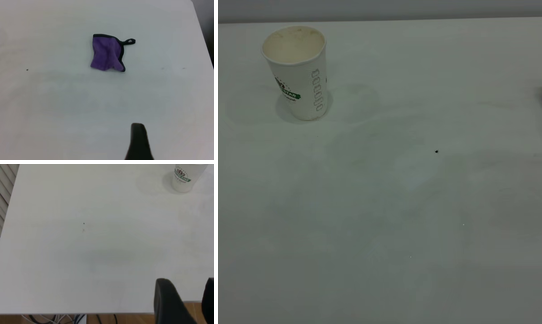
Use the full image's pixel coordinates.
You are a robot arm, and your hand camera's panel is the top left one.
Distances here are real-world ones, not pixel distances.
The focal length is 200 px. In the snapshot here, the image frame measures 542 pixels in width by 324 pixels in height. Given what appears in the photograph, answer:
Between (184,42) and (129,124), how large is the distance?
12.34 inches

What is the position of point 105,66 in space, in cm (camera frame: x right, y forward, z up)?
(0.1, 55.4, 4.3)

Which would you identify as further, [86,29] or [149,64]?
[86,29]

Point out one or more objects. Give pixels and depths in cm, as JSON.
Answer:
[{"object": "rag", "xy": [107, 57], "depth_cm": 56.9}]

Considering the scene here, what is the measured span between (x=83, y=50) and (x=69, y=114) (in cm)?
19.9

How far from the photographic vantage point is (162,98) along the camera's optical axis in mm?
523

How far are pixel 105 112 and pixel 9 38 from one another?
365mm

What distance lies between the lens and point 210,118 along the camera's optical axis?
0.499 m

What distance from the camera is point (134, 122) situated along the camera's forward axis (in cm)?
48.9

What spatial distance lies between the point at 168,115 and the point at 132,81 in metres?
0.125

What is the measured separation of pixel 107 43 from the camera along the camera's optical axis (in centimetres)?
58.6

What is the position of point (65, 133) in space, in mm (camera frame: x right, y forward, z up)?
(-92, 471, -121)

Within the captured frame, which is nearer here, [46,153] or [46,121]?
[46,153]

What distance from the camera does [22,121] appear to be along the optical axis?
48.2cm

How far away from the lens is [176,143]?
46.6cm

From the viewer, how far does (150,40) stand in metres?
0.619

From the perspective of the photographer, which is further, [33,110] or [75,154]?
[33,110]

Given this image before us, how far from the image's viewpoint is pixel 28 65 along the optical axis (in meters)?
0.562
